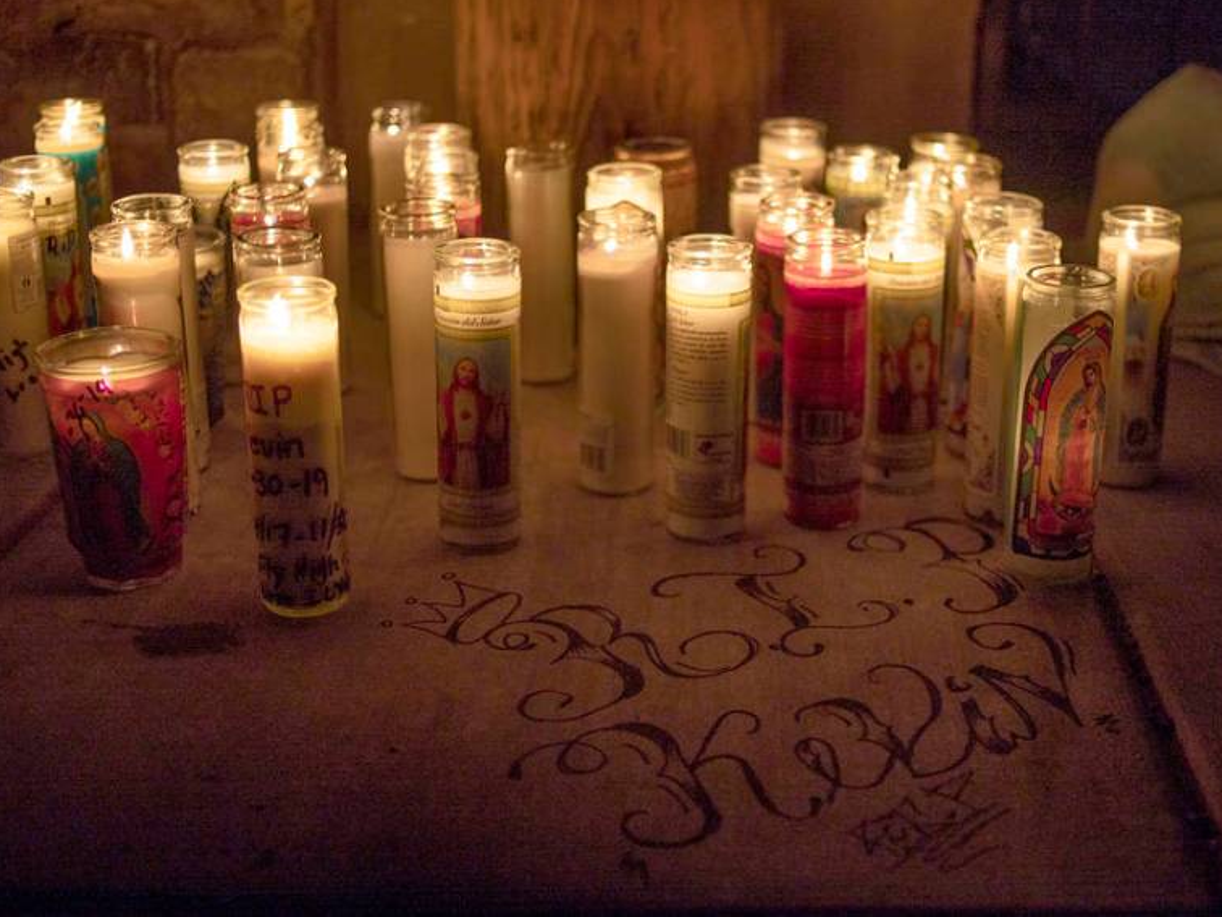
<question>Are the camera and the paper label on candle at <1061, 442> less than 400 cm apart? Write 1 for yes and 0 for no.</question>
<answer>1</answer>
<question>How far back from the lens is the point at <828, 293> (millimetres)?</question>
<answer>Around 1636 mm.</answer>
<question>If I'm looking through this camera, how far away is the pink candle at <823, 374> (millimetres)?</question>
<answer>Around 1648 mm.</answer>
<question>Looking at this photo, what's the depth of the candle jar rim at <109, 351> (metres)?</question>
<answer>Around 1.567 m.</answer>
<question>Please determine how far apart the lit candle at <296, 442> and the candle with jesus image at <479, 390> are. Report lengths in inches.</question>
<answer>Around 5.5 in.</answer>
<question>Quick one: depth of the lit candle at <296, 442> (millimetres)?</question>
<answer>Around 1514 mm.</answer>
